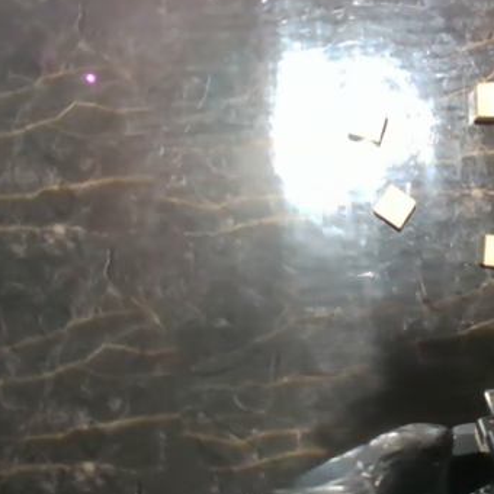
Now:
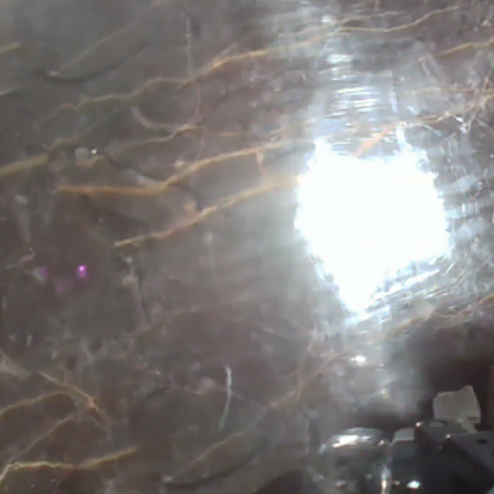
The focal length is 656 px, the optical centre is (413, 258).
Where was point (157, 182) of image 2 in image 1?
out of view
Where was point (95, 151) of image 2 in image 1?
out of view
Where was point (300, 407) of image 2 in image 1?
[245, 107]
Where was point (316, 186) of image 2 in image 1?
out of view
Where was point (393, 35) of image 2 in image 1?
out of view
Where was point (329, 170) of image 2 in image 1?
out of view
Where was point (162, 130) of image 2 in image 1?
out of view
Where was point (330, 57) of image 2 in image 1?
out of view
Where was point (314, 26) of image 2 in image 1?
out of view
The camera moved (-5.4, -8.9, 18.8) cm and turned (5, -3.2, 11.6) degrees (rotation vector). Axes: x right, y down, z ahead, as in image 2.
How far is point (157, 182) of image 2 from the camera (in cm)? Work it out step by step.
Match in image 1: out of view, so can't triangulate
Depth by eye: about 23.1 cm
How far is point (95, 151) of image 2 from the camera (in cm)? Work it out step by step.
Match in image 1: out of view, so can't triangulate
Depth by eye: about 23.1 cm
